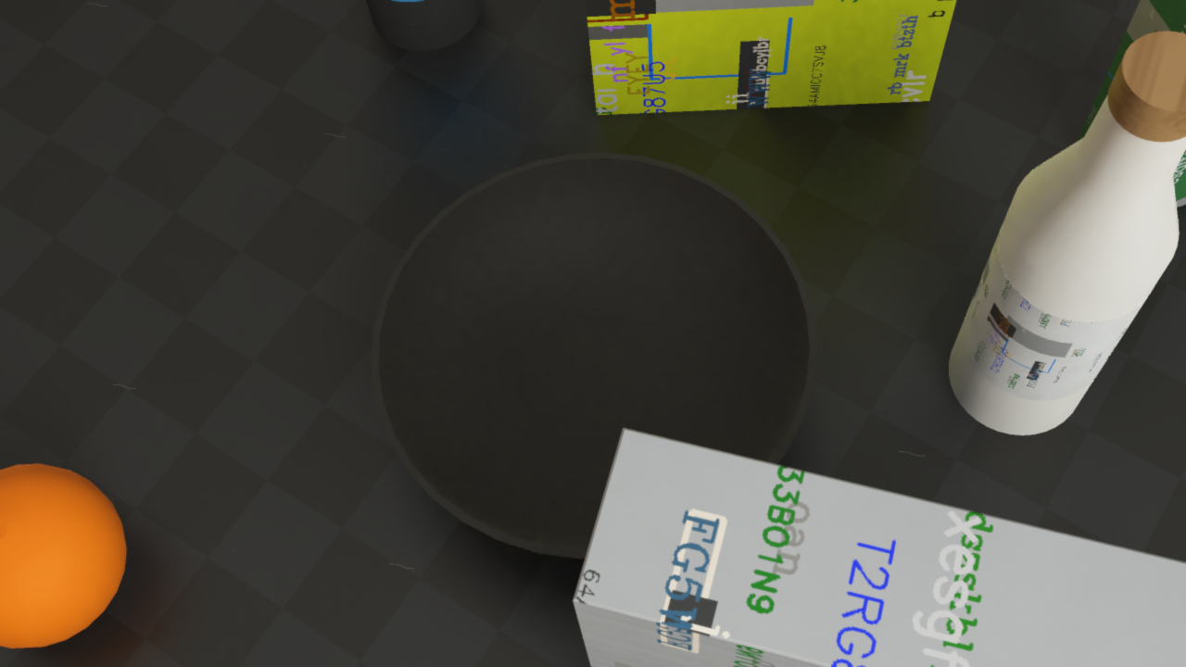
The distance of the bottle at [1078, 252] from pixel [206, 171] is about 43 centimeters.
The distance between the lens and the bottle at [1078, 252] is 50 centimeters.
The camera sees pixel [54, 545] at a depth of 57 centimeters.
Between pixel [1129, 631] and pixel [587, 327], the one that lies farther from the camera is pixel [587, 327].
